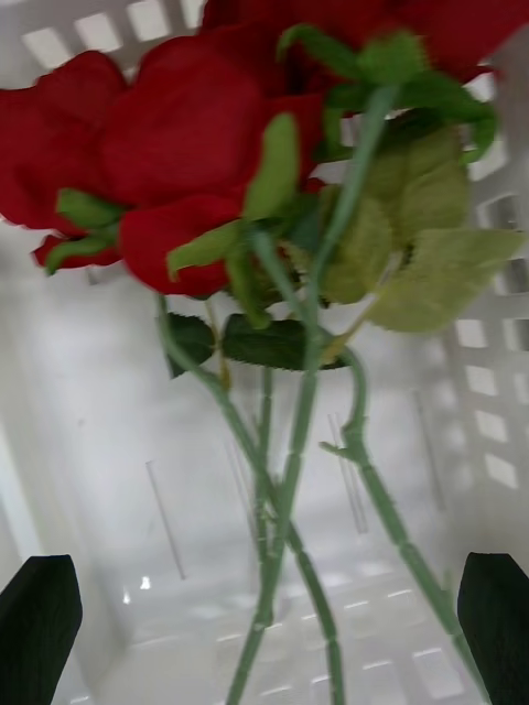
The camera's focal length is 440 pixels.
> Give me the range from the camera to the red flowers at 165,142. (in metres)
0.140
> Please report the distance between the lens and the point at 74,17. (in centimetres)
18.6
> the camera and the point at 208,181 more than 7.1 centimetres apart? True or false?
True
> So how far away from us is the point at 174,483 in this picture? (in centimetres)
24.6
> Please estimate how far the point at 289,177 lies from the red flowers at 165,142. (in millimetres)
42
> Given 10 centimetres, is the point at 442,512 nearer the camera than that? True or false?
False
